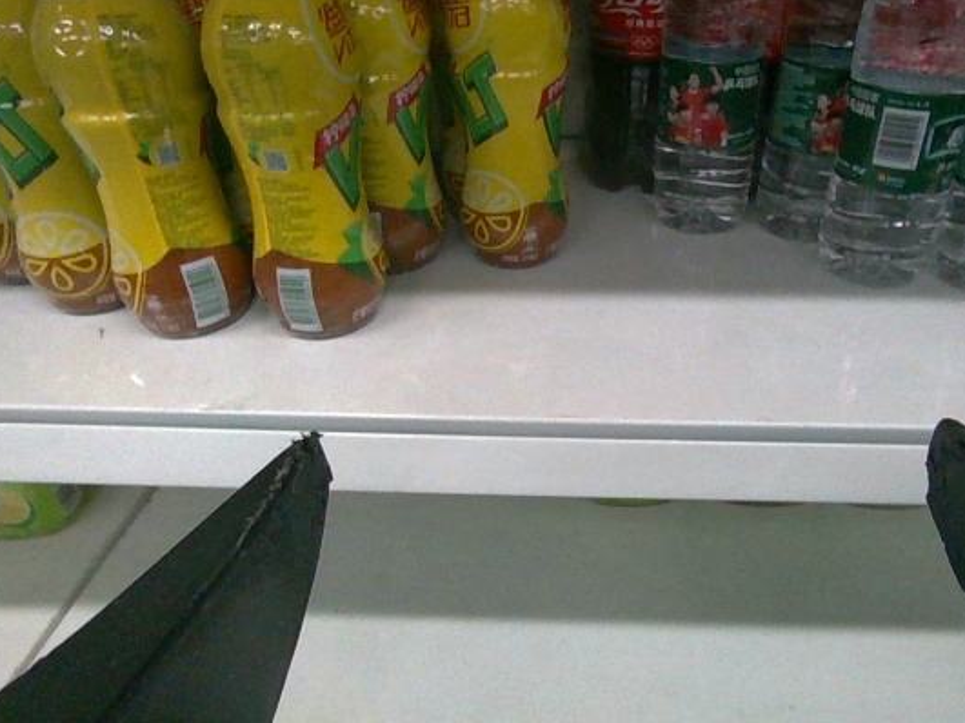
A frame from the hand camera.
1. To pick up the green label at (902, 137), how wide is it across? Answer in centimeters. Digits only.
5.9
